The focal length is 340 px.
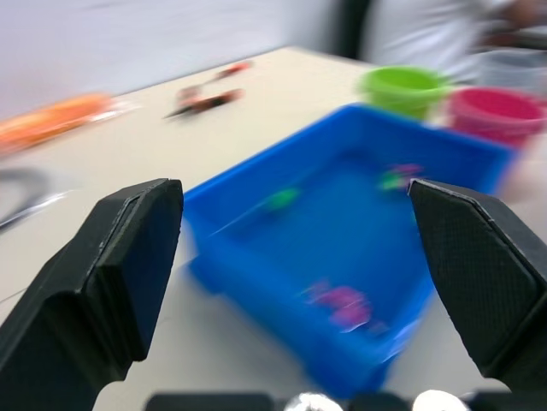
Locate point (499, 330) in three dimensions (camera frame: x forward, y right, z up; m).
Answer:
(0.063, 0.043, -0.024)

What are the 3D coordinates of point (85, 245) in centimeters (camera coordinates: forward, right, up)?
(6.2, -3.5, -0.8)

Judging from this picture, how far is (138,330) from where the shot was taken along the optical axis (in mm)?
68

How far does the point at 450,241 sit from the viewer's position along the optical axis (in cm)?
7.7

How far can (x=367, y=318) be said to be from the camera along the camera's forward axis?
0.242 meters

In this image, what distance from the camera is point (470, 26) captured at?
94.6 cm

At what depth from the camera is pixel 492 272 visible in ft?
0.210

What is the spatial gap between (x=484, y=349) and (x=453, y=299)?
12mm

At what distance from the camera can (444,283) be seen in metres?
0.080

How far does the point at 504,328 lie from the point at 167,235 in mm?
74

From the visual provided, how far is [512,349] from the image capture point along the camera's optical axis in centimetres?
6.1

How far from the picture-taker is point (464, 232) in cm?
7.2

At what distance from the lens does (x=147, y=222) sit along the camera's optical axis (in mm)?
70

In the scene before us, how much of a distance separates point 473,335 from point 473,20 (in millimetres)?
1153

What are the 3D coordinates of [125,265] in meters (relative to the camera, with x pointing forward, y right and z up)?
(0.061, -0.027, -0.011)

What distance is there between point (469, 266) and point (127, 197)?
0.075 metres
